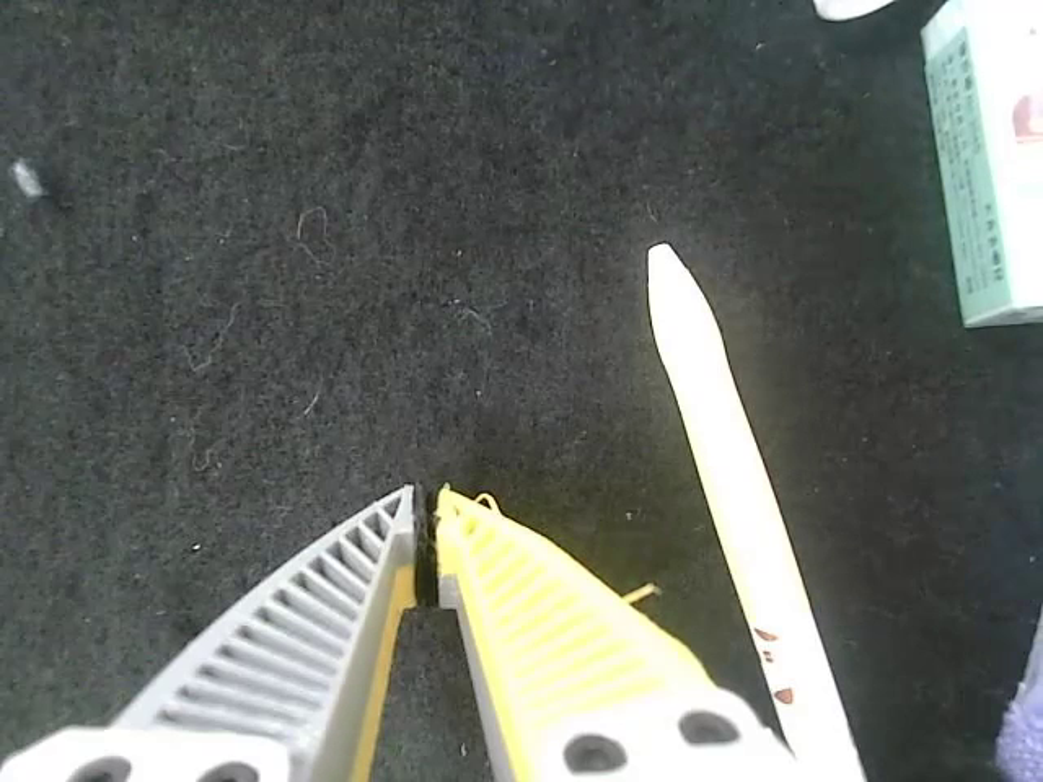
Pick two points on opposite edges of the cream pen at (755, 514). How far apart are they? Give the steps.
True span ≈ 1.3 cm
Edge pixels: (716, 528), (778, 507)
Span in pixels = √((778 - 716)² + (528 - 507)²) = 65 px
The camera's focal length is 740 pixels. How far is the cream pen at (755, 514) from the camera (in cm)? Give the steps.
Distance from the camera = focal length · true span / span in pixels = 740 · 1.3 / 65 = 14.8 cm
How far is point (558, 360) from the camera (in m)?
0.174
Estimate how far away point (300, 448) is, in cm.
17.4
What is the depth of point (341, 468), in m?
0.173
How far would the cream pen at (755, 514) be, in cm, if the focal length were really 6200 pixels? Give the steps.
Distance from the camera = focal length · true span / span in pixels = 6200 · 1.3 / 65 = 124.0 cm
